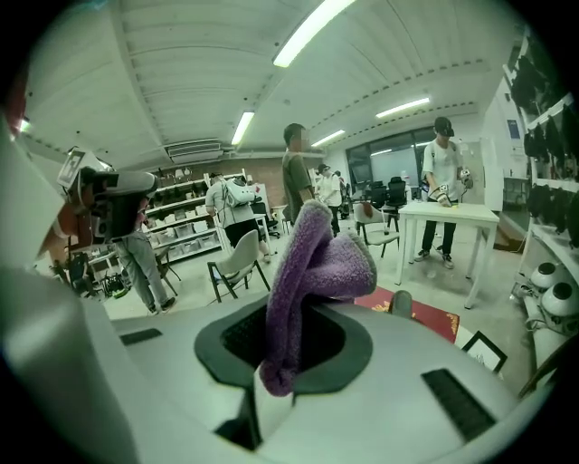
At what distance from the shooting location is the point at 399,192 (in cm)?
305.3

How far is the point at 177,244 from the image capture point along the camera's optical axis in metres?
2.82

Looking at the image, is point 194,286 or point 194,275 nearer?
point 194,286

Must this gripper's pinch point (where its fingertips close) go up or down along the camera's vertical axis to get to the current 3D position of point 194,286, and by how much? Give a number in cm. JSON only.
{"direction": "down", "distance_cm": 86.4}

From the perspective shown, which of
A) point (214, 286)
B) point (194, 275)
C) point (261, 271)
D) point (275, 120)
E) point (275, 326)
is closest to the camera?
point (275, 326)

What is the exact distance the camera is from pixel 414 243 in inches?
50.64

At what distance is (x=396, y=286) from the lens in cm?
111.1

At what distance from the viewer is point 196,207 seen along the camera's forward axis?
2.97m

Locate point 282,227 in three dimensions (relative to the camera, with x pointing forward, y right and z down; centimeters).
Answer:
(407.0, -19.1, 1.8)

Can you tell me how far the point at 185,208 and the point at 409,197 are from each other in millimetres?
6067

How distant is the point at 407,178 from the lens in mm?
2986

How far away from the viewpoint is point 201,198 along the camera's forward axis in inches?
120.02

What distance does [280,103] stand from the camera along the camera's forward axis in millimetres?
2134

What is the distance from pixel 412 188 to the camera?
3.11 m

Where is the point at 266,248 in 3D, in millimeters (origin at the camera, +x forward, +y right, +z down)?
(2224, -375, 355)

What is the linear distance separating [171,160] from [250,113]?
277.2 cm

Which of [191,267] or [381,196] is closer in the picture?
[191,267]

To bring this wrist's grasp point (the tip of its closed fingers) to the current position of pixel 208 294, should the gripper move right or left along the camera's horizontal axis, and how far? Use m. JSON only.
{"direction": "left", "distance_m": 1.075}

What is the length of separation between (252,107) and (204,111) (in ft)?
2.97

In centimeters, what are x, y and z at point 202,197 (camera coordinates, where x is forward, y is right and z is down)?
(305.6, -218.3, -75.8)

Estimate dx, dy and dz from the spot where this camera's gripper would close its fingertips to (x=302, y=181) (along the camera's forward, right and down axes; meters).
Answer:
(0.862, 0.106, -0.387)

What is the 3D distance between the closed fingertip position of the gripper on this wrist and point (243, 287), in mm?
1810

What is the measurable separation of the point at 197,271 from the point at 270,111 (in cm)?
356.1

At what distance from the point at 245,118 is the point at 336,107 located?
6.764 feet

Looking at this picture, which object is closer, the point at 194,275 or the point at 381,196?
the point at 194,275

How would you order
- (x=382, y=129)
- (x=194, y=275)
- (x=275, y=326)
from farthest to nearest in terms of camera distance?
(x=382, y=129), (x=194, y=275), (x=275, y=326)

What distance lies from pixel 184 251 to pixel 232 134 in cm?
317.9
